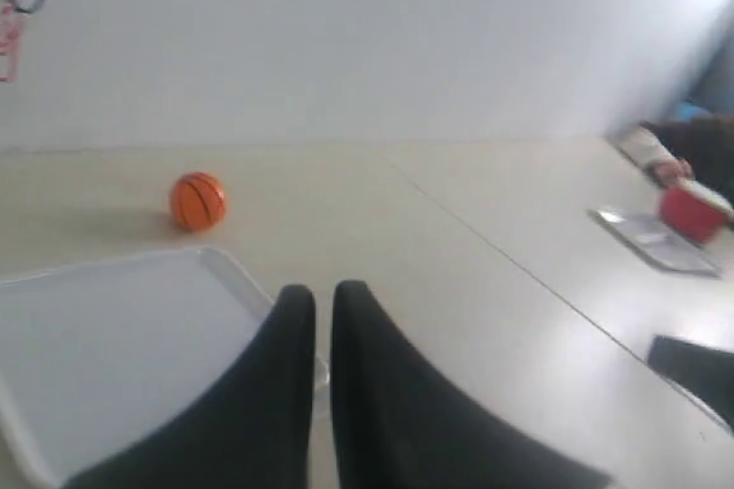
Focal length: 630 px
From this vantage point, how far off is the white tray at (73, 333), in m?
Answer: That's 0.484 meters.
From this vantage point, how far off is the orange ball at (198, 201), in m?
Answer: That's 0.640 meters.
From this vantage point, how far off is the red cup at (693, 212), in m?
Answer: That's 1.354 meters.
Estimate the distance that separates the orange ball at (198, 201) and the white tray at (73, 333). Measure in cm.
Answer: It's about 19.5 centimeters.
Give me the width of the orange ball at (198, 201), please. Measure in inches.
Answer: Around 2.2 inches, I'd say.
